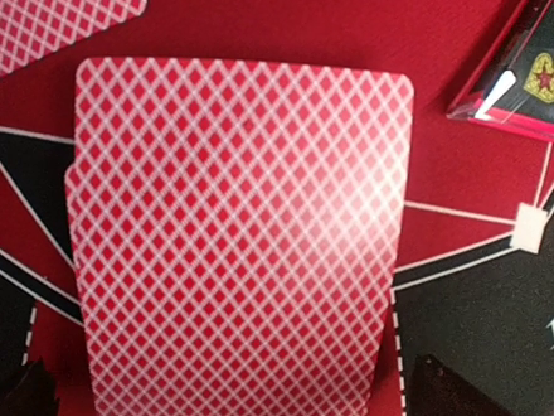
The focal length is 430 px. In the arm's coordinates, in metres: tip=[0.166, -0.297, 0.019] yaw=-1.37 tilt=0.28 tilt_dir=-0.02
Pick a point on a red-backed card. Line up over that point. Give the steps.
Red-backed card: at (237, 187)
Spot straight below the gripper: (231, 388)
Gap right in the picture ≈ 0.001 m
Gap up in the picture ≈ 0.052 m
Picture right, in the arm's axes = (cos(yaw), sin(yaw)) = (cos(-1.37), sin(-1.37)) = (0.199, -0.980)
Picture up, in the arm's axes = (-sin(yaw), cos(yaw)) = (0.980, 0.199)
Move = gap right × picture right + gap up × picture up = 0.001 × (0.199, -0.980) + 0.052 × (0.980, 0.199) = (0.051, 0.009) m
New position = tip + move = (0.166, -0.297) + (0.051, 0.009) = (0.217, -0.288) m
Length of the move = √(0.051² + 0.009²) = 0.052 m
Lined up to begin with (within 0.02 m)? 0.052 ≥ 0.02, so no
